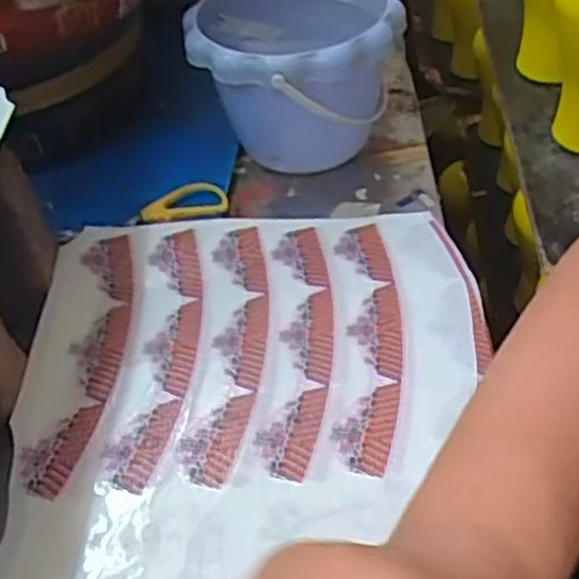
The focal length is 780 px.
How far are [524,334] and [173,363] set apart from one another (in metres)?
0.233

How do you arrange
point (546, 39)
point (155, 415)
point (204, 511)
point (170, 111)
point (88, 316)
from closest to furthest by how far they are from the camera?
point (204, 511) < point (155, 415) < point (88, 316) < point (170, 111) < point (546, 39)

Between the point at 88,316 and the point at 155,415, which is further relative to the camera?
the point at 88,316

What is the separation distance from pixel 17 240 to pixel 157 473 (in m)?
0.165

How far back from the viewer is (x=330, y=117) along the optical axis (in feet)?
1.818

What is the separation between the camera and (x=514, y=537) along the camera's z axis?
25.6cm

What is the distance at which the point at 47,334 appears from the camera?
510 mm

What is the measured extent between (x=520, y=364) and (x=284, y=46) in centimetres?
39.5

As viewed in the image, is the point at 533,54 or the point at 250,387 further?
the point at 533,54

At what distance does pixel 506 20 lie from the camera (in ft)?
3.396

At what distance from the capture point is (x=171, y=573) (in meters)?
0.386

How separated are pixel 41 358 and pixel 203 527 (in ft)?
0.545

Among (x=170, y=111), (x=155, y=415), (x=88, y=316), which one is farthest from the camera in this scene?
(x=170, y=111)

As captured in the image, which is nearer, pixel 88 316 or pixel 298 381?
pixel 298 381

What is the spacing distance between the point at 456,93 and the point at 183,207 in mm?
939

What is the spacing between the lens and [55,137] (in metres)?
0.635

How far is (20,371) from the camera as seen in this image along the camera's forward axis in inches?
18.11

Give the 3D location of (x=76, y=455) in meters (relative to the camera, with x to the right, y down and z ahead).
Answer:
(-0.120, 0.094, 0.447)

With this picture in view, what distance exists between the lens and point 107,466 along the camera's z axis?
1.445 ft

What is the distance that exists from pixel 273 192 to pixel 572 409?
0.357 metres

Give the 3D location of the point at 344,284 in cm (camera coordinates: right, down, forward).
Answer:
(3.7, -0.3, 52.2)

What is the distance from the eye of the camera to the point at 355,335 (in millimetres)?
488

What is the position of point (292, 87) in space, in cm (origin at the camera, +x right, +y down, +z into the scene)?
(0.2, -13.4, 52.1)
